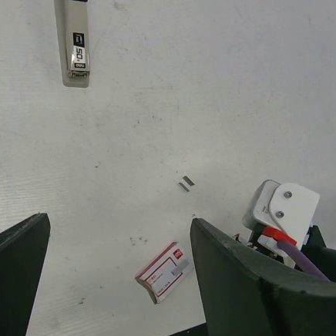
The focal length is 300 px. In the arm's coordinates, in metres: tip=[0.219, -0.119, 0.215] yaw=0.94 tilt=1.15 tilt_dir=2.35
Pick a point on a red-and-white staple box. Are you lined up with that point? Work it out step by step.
Red-and-white staple box: at (164, 271)
Where the gripper would land if lowered straight down: (62, 243)
Gap right in the image ≈ 0.119 m
Gap up in the image ≈ -0.029 m
Image right, in the arm's axes = (cos(yaw), sin(yaw)) = (cos(0.94), sin(0.94)) = (0.590, 0.808)
Image up, in the arm's axes = (-sin(yaw), cos(yaw)) = (-0.808, 0.590)
Move = gap right × image right + gap up × image up = 0.119 × (0.590, 0.808) + (-0.029) × (-0.808, 0.590) = (0.094, 0.079) m
New position = tip + move = (0.219, -0.119) + (0.094, 0.079) = (0.313, -0.040) m
Distance to move = √(0.094² + 0.079²) = 0.123 m
Lined up (within 0.02 m)? 0.123 ≥ 0.02, so no
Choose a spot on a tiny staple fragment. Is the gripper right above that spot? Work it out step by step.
Tiny staple fragment: at (186, 183)
Where the gripper would land if lowered straight down: (62, 243)
Gap right in the image ≈ 0.156 m
Gap up in the image ≈ 0.083 m
Image right, in the arm's axes = (cos(yaw), sin(yaw)) = (cos(0.94), sin(0.94)) = (0.590, 0.808)
Image up, in the arm's axes = (-sin(yaw), cos(yaw)) = (-0.808, 0.590)
Move = gap right × image right + gap up × image up = 0.156 × (0.590, 0.808) + 0.083 × (-0.808, 0.590) = (0.025, 0.175) m
New position = tip + move = (0.219, -0.119) + (0.025, 0.175) = (0.244, 0.056) m
Distance to move = √(0.025² + 0.175²) = 0.177 m
Lined up (within 0.02 m)? 0.177 ≥ 0.02, so no
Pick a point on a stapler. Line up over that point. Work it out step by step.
Stapler: at (76, 47)
Where the gripper would land if lowered straight down: (62, 243)
Gap right in the image ≈ -0.004 m
Gap up in the image ≈ 0.219 m
Image right, in the arm's axes = (cos(yaw), sin(yaw)) = (cos(0.94), sin(0.94)) = (0.590, 0.808)
Image up, in the arm's axes = (-sin(yaw), cos(yaw)) = (-0.808, 0.590)
Move = gap right × image right + gap up × image up = -0.004 × (0.590, 0.808) + 0.219 × (-0.808, 0.590) = (-0.179, 0.126) m
New position = tip + move = (0.219, -0.119) + (-0.179, 0.126) = (0.040, 0.007) m
Distance to move = √((-0.179)² + 0.126²) = 0.219 m
Lined up to begin with (within 0.02 m)? 0.219 ≥ 0.02, so no
